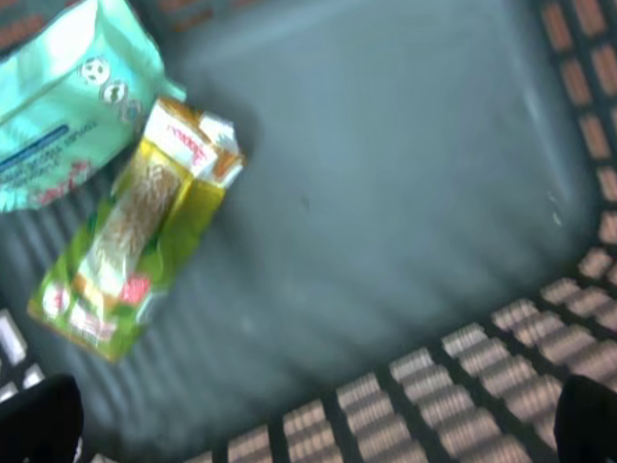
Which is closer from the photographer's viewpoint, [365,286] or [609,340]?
[609,340]

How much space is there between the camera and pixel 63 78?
0.203 m

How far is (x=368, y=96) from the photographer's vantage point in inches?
11.19

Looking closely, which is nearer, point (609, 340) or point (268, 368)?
point (609, 340)

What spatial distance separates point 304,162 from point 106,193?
0.121 m

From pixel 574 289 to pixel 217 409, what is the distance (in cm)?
23.7

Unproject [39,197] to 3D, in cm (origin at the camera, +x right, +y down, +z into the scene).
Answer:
(-14.6, -1.9, 24.6)

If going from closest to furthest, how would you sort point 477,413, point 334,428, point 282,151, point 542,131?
1. point 477,413
2. point 334,428
3. point 282,151
4. point 542,131

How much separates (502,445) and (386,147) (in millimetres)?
178

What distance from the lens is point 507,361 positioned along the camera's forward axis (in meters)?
0.244

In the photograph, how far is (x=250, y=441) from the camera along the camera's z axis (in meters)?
0.068

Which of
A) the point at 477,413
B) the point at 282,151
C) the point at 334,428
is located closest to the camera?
the point at 477,413

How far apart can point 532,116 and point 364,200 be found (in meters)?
0.127

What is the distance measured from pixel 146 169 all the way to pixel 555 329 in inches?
9.37

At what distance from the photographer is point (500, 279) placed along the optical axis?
303 mm

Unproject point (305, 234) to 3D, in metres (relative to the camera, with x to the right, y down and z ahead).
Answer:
(-0.002, 0.002, 0.286)

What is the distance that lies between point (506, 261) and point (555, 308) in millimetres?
46

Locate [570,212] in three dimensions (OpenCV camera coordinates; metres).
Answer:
(0.178, -0.013, 0.304)

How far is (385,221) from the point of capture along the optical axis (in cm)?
29.2

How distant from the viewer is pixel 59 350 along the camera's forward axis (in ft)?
0.894

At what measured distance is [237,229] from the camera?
0.281 metres

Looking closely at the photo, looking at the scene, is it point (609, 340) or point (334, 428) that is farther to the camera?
point (334, 428)

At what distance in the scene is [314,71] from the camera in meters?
0.278
